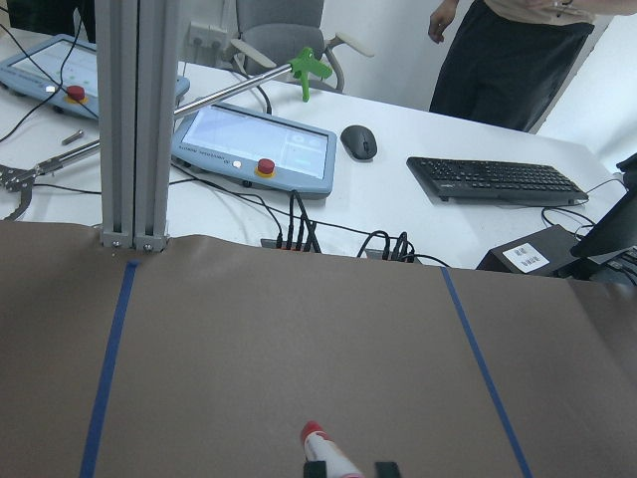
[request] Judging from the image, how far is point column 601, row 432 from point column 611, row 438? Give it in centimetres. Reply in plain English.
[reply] The segment joining point column 601, row 432 and point column 611, row 438 has a length of 1.2 centimetres.
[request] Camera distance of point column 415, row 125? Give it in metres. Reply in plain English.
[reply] Point column 415, row 125 appears at a camera distance of 1.193 metres.
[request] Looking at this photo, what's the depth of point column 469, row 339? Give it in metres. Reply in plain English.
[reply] The distance between the lens and point column 469, row 339 is 0.566 metres.
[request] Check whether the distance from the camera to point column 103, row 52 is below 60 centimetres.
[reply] Yep.
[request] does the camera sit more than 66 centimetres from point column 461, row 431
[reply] Nope.
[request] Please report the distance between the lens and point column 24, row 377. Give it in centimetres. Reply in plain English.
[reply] From the lens, point column 24, row 377 is about 38.9 centimetres away.
